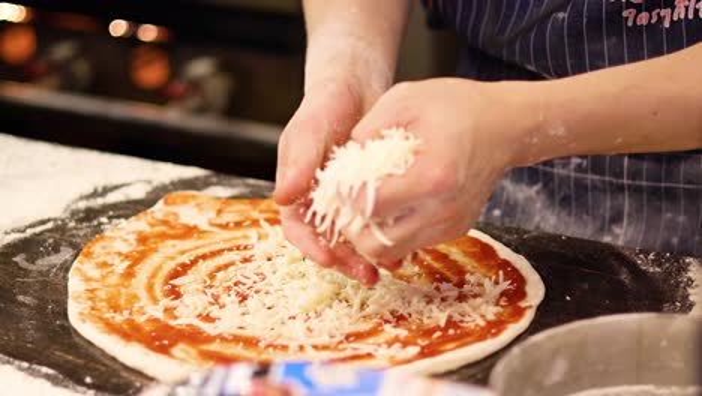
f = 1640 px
the pizza dough base max extent: 11.8 inches
distance from camera to the raw pizza dough: 46.4 inches
the raw pizza dough maximum length: 13.0 inches
